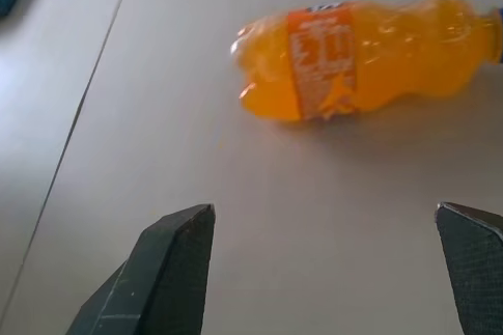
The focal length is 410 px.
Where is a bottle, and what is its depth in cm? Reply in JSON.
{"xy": [322, 62], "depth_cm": 18.6}
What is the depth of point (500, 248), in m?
0.073
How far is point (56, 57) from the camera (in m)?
0.326
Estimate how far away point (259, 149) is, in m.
0.238
